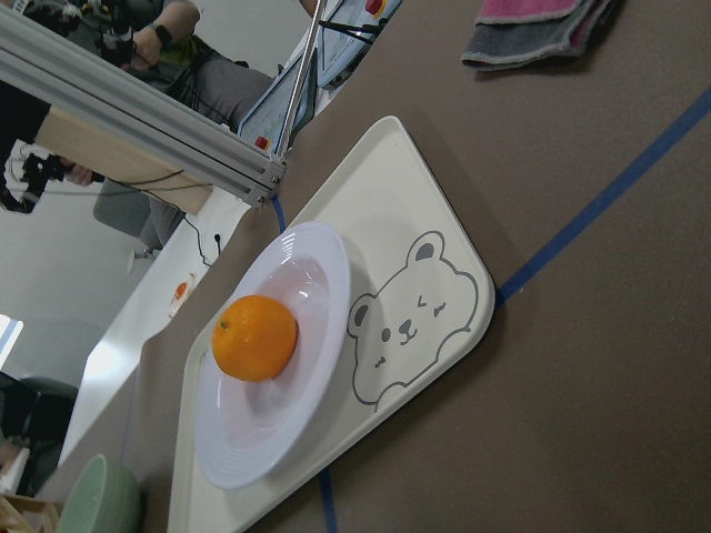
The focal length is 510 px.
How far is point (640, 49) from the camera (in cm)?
28.3
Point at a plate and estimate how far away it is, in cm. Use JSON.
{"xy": [248, 422], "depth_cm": 46.0}
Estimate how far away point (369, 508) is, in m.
0.306
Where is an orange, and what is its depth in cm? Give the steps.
Position in the image: (256, 333)
Edges: (239, 377), (270, 298)
Size in pixels = sqrt((270 - 239)^2 + (377 - 298)^2) = 85 px
Physical size: about 7.2 cm
Distance from the camera = focal length * physical size / size in pixels = 510 * 7.2 / 85 = 43.2 cm
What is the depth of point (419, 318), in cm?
33.6
